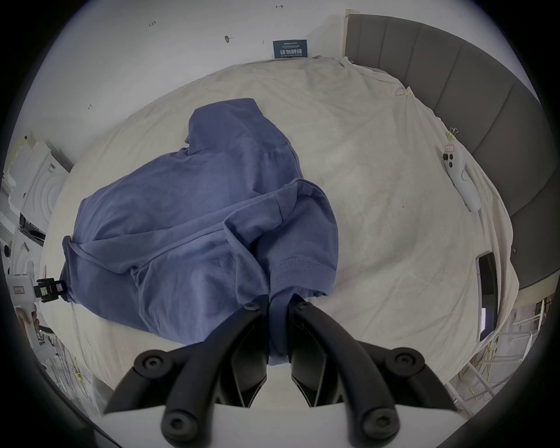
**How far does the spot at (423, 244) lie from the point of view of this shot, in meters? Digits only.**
0.16

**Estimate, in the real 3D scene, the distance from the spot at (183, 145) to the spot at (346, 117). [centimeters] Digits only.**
31

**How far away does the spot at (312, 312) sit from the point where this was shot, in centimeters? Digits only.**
8

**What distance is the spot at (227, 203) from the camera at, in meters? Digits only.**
0.19

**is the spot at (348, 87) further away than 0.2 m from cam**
yes

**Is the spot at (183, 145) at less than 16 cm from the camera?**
no

